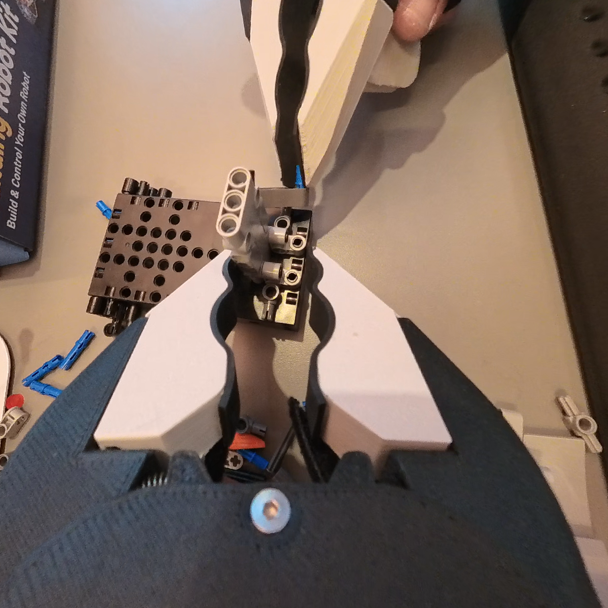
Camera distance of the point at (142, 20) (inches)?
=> 8.2 inches
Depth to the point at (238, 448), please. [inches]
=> 6.1 inches
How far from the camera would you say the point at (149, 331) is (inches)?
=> 3.4 inches
